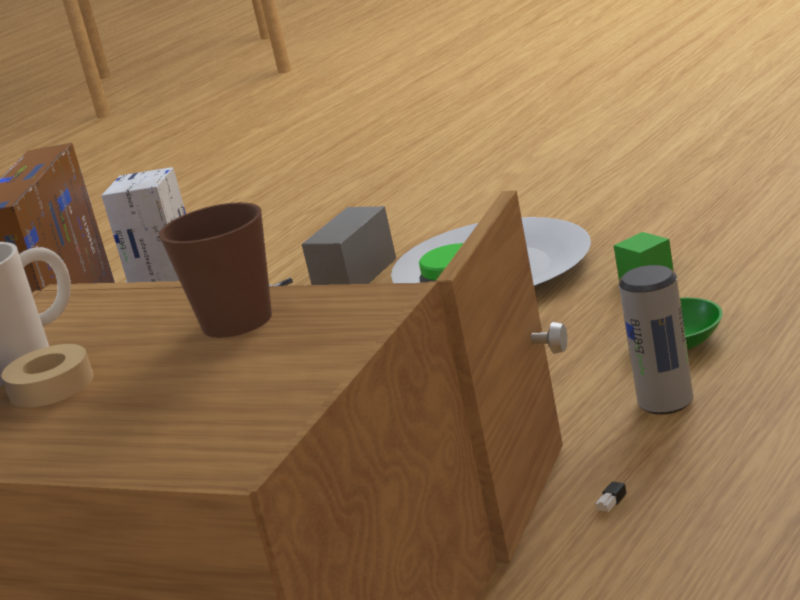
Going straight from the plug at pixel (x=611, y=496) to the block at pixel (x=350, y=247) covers 0.63 m.
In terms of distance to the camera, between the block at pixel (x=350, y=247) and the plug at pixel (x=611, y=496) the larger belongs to the block.
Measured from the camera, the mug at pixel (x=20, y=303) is 1.07 m away.
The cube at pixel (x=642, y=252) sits 1.61 m from the camera.
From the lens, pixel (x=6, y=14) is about 4.45 m away.
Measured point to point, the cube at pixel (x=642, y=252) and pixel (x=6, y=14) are 3.31 m apart.
